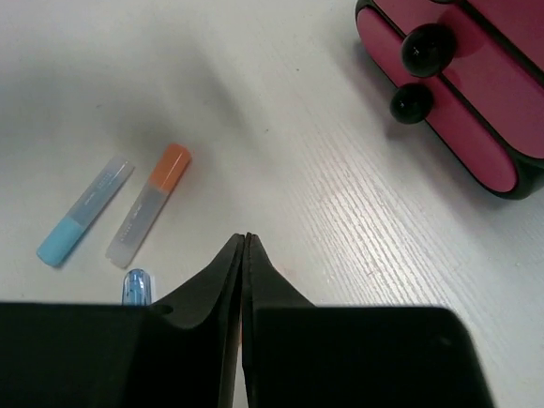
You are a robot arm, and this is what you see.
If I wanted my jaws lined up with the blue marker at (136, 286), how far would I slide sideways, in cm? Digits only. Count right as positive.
-9.9
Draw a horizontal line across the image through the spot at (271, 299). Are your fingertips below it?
no
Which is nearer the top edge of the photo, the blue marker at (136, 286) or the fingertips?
the fingertips
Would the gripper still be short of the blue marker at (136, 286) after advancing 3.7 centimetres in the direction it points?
yes
